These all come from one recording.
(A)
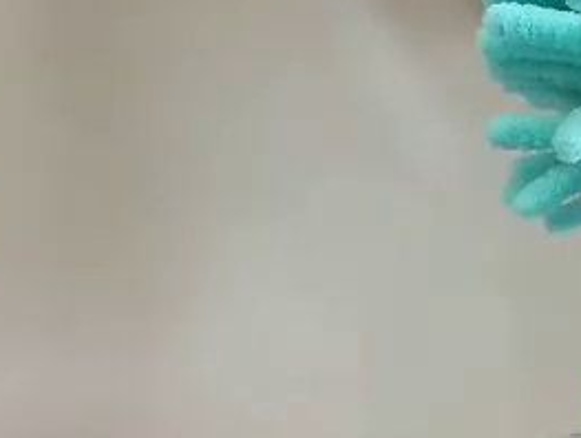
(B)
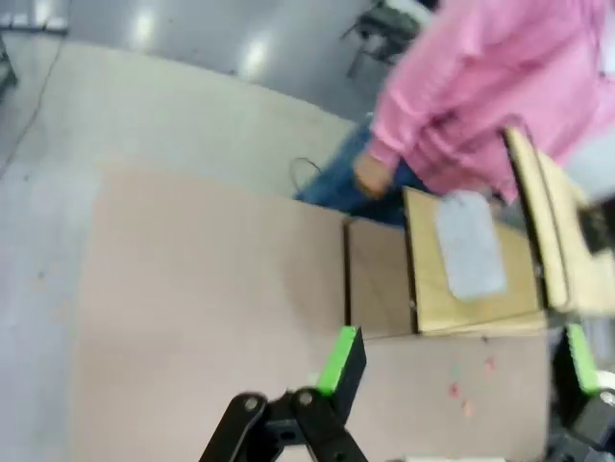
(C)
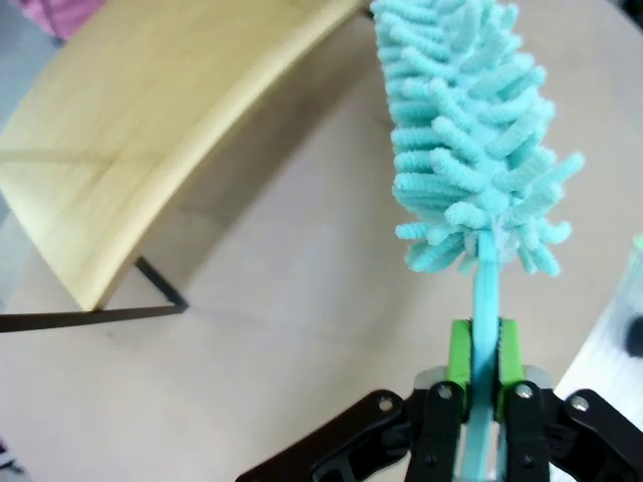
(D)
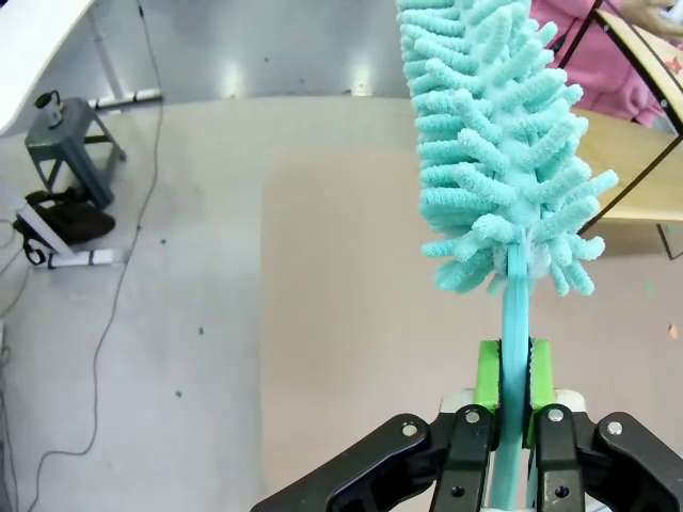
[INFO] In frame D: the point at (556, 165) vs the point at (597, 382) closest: point at (556, 165)
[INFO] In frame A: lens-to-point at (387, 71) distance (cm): 54
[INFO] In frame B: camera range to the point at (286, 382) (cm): 51
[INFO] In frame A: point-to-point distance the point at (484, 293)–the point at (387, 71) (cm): 17
